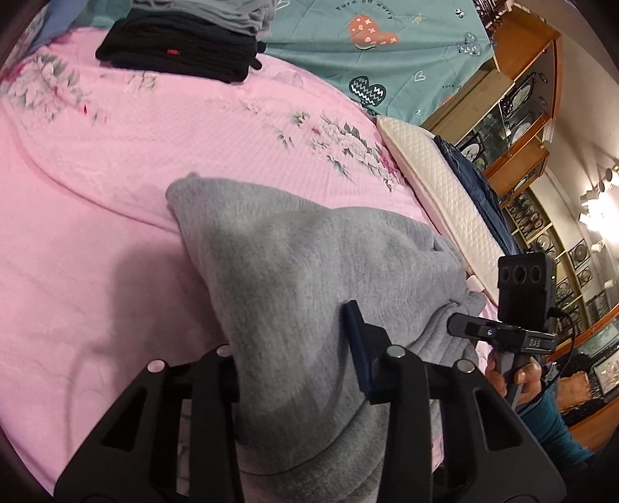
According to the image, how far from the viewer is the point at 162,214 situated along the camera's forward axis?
0.552 ft

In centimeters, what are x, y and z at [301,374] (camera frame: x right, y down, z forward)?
(-0.3, 5.2, 8.8)

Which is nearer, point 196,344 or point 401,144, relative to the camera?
point 196,344

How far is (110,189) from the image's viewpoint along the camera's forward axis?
147mm

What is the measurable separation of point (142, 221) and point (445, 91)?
1060 mm

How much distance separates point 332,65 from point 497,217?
666mm

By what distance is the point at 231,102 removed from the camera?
11.92 inches

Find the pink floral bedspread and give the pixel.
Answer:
(97, 194)

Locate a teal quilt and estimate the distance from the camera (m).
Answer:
(368,47), 0.476 m

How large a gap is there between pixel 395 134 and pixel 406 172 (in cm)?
11.8

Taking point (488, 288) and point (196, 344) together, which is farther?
point (488, 288)

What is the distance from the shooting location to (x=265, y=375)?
79 millimetres

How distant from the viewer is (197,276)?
16.2cm

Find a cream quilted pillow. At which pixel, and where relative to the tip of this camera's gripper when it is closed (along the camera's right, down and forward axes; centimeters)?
(437, 194), offset (34.6, -17.8, 43.5)

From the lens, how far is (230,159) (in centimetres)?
25.0

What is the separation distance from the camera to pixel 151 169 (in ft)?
0.599

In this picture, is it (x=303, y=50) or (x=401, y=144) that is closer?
(x=303, y=50)

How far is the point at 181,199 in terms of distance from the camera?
161 mm

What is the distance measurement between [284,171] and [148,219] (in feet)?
0.604

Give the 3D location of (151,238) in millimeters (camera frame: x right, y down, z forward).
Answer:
(-121, -7, 154)
